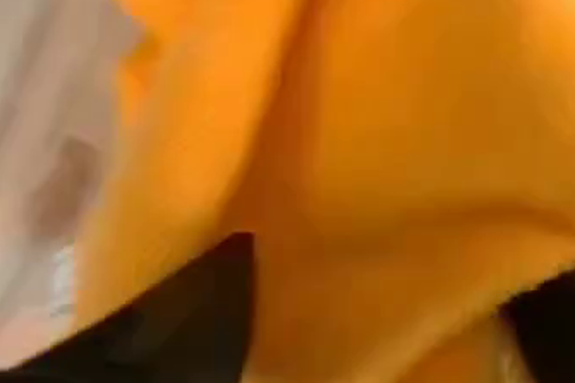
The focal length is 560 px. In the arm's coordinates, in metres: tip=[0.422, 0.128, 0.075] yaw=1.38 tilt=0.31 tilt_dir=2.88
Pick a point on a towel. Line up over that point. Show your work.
Towel: at (459, 66)
Where the gripper would land: (387, 256)
Error right in the picture ≈ 0.010 m
Error up in the picture ≈ 0.036 m
Picture right, in the arm's axes = (cos(yaw), sin(yaw)) = (cos(1.38), sin(1.38)) = (0.190, 0.982)
Picture up, in the arm's axes = (-sin(yaw), cos(yaw)) = (-0.982, 0.190)
Move = error right · picture right + error up · picture up = 0.010 · (0.190, 0.982) + 0.036 · (-0.982, 0.190) = (-0.033, 0.017) m
Goal = tip + move = (0.422, 0.128) + (-0.033, 0.017) = (0.389, 0.145) m
Distance to move = √((-0.033)² + 0.017²) = 0.037 m
Lined up before moving (within 0.02 m)? 0.037 ≥ 0.02, so no
